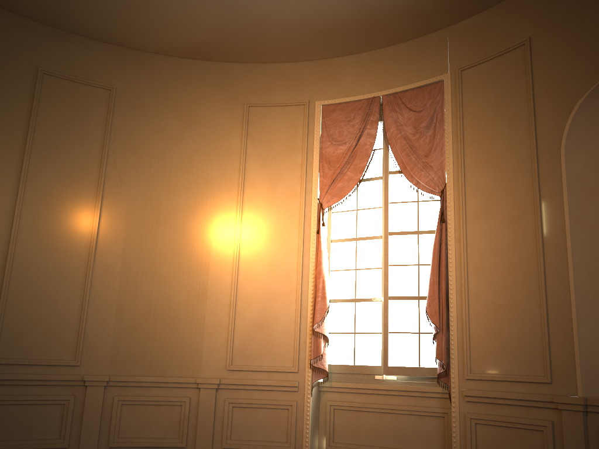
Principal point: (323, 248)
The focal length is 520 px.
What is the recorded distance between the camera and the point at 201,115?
554 centimetres

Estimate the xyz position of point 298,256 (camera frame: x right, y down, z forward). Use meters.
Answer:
(-0.25, 0.08, 5.17)

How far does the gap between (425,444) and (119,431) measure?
9.11 feet

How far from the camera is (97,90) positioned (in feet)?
17.4

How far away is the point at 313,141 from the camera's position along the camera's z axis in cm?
541

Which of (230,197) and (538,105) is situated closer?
(538,105)

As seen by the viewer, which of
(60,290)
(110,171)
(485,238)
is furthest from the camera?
(110,171)

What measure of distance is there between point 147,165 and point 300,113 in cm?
168

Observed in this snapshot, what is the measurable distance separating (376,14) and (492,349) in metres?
3.20

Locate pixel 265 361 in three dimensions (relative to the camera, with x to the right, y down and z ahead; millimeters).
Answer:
(-554, 1083, 4987)

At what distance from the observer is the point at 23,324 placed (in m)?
4.62

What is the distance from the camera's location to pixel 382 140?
5342 mm

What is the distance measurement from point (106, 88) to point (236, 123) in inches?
53.1

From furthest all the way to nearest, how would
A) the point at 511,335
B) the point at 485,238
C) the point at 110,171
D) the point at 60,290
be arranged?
the point at 110,171 → the point at 60,290 → the point at 485,238 → the point at 511,335

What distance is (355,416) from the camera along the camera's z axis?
4.88 metres

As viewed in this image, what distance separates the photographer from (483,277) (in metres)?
4.29

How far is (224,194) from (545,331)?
3294mm

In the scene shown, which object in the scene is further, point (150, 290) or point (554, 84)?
point (150, 290)

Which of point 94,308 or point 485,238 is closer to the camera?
point 485,238

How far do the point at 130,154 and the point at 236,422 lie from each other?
113 inches

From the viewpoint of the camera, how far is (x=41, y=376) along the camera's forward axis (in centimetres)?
458

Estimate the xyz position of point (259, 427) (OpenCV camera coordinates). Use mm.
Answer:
(-600, 1680, 4859)

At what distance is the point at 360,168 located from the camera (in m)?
5.17
